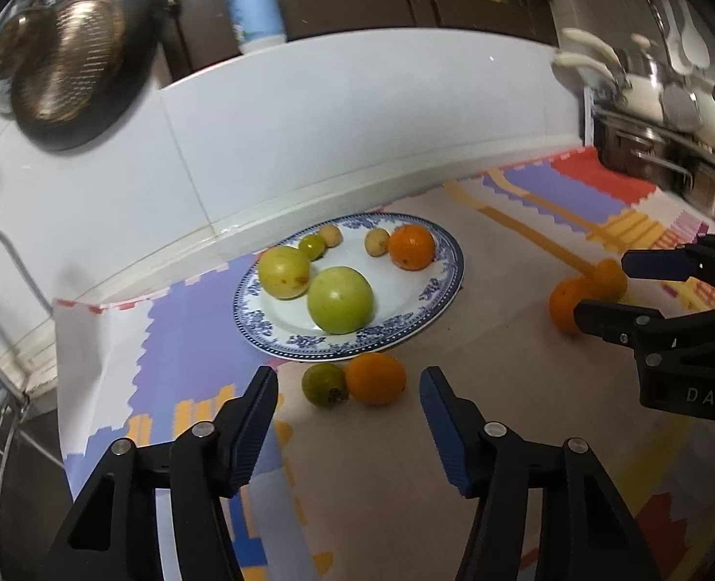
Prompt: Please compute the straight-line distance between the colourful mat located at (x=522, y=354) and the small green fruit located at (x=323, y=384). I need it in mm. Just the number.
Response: 132

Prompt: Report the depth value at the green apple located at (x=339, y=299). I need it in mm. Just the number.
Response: 205

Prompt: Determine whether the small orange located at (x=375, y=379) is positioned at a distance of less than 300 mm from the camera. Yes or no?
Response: Yes

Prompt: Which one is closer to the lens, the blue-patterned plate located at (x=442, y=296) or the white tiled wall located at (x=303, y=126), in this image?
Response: blue-patterned plate

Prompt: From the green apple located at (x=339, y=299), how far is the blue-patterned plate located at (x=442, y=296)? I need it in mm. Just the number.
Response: 77

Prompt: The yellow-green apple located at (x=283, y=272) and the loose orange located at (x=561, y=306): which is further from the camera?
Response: yellow-green apple

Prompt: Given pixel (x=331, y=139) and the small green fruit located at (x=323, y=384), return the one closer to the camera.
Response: small green fruit located at (x=323, y=384)

